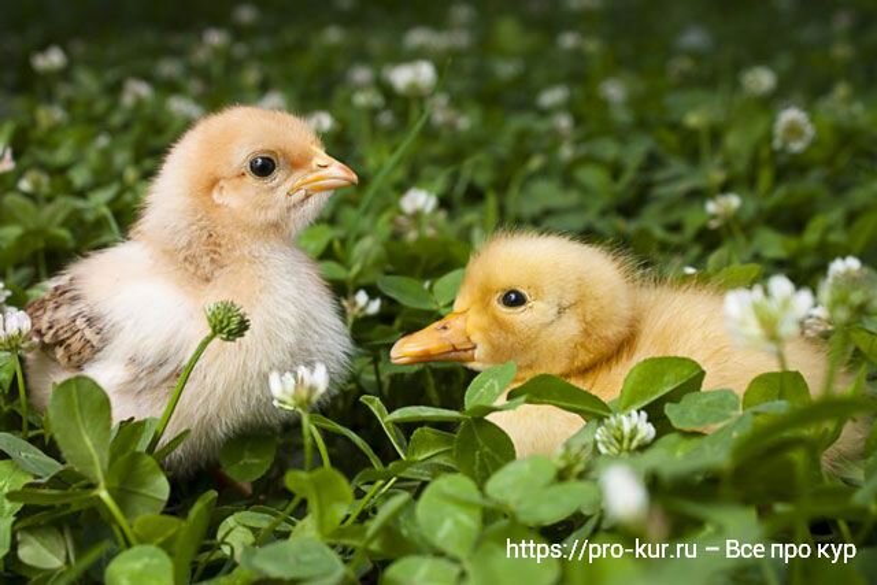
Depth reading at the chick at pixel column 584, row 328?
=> about 0.424m
